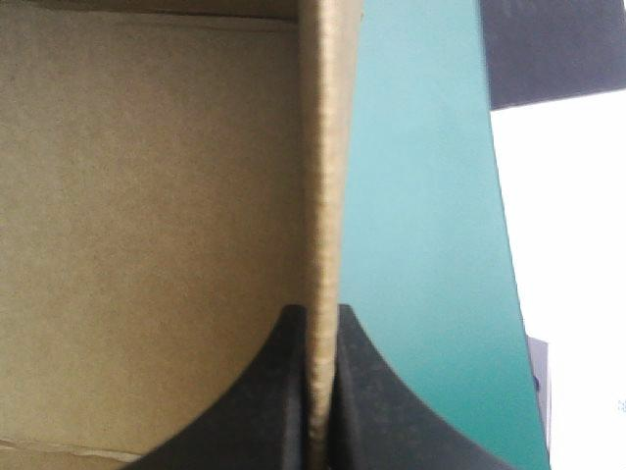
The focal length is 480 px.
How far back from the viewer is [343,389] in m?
0.083

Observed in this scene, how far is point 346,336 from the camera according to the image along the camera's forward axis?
0.102 meters

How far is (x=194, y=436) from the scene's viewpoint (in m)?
0.068

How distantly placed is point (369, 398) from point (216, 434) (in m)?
0.025

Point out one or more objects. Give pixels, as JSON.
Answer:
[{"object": "tray floor", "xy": [148, 246]}, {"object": "bare teal-green worktop", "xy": [411, 246]}]

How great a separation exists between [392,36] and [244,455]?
29.5 centimetres

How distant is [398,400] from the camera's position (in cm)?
7.9

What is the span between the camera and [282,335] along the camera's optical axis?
0.333ft

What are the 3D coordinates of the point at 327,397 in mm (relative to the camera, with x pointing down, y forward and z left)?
(30, 93, -3)

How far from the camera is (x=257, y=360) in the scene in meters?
0.092

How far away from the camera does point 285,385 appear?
3.27 inches

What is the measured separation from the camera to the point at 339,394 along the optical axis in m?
0.082

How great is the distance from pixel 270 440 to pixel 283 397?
0.013 m

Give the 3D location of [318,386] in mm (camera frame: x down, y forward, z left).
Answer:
(28, 90, -1)
